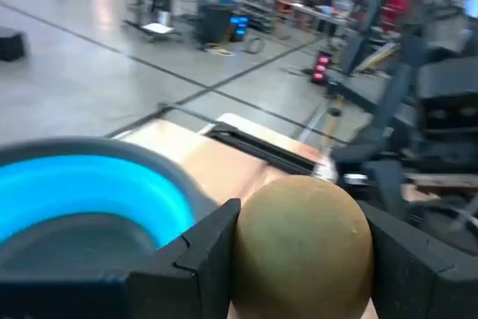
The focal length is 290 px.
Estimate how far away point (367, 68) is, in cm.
115.7
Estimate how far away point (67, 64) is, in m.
2.723
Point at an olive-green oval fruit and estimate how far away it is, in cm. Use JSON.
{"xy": [304, 260], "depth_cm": 7.4}
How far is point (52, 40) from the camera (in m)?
3.047
